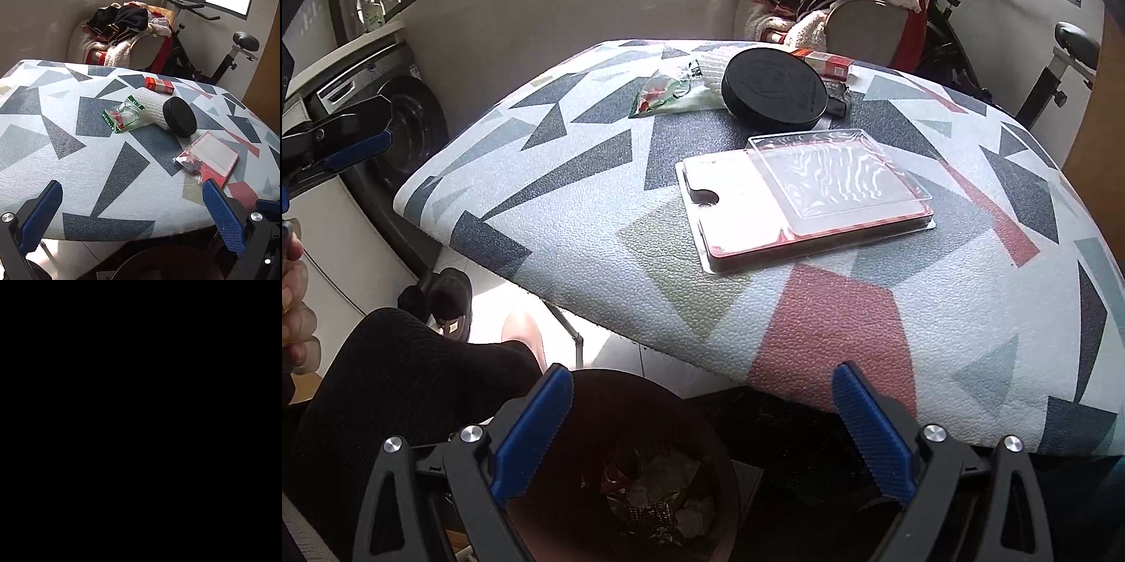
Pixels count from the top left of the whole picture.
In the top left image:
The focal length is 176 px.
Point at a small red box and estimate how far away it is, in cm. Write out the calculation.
Pixel: (158, 85)
Endpoints: (144, 82), (174, 88)
Apparent size = sqrt((174 - 144)**2 + (88 - 82)**2) = 31 px
Physical size ~ 9.6 cm
Depth = focal length * physical size / apparent size = 176 * 9.6 / 31 = 54.5 cm
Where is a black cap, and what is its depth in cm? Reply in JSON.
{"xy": [179, 117], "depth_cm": 35.1}
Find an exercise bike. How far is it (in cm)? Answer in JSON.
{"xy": [229, 57], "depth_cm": 101.7}
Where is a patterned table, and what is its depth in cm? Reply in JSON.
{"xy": [24, 157], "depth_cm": 24.1}
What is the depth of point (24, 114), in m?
0.320
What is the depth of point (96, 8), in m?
1.101
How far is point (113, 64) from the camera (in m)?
0.903
